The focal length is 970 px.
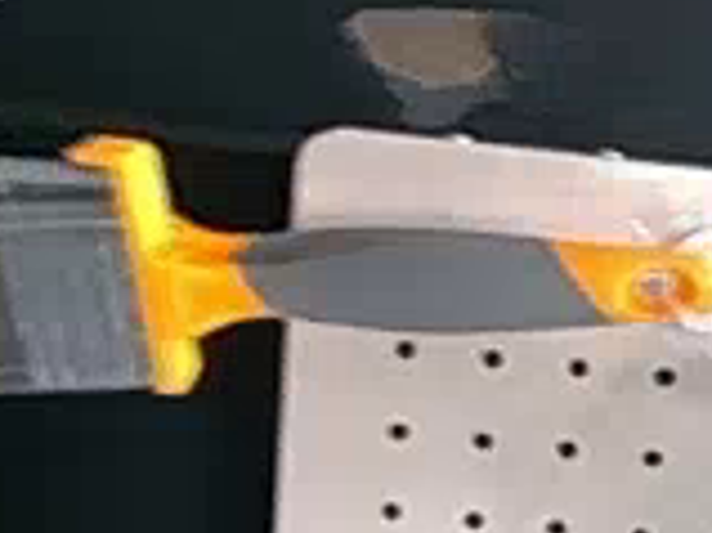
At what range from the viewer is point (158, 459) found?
1.284 feet

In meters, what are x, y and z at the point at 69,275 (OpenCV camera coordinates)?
(-0.064, 0.003, 0.228)

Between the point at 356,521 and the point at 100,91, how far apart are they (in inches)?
7.22

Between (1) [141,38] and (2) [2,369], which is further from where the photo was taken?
(1) [141,38]

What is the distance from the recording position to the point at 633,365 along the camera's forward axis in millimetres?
315

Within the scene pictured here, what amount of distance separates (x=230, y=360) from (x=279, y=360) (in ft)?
0.064

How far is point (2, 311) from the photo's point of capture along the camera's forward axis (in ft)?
0.765

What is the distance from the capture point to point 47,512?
0.403 meters

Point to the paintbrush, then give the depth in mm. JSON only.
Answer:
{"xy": [194, 270], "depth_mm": 228}

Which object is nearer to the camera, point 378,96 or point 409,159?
point 409,159

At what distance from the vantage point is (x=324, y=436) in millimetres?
334

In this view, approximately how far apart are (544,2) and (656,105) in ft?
0.176

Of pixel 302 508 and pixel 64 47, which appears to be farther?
pixel 64 47

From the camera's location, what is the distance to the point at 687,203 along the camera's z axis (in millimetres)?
306

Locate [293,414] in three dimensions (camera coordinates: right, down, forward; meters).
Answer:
(-0.021, 0.051, 0.334)

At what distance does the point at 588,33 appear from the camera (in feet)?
1.129

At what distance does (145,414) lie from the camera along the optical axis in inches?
15.33
